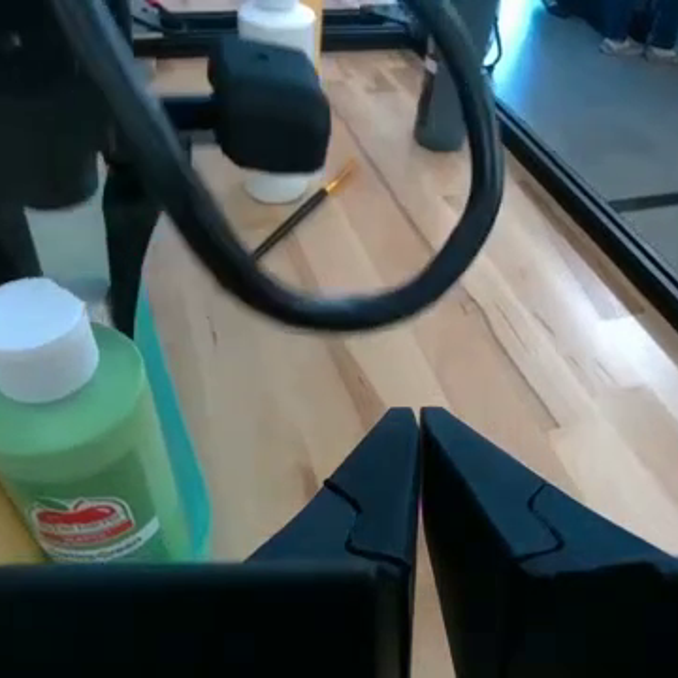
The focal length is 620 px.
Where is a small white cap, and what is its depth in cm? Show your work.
Pixel: (29, 319)
Opposite edges: (9, 283), (65, 395)
Span in pixels = √((65 - 9)² + (395 - 283)²) = 125 px
True span ≈ 3.2 cm
Distance from the camera = focal length · true span / span in pixels = 620 · 3.2 / 125 = 15.9 cm
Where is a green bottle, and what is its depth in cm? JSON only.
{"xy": [59, 413], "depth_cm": 16.5}
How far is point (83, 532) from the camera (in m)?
0.192
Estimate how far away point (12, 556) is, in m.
0.203
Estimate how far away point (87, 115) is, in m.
0.140
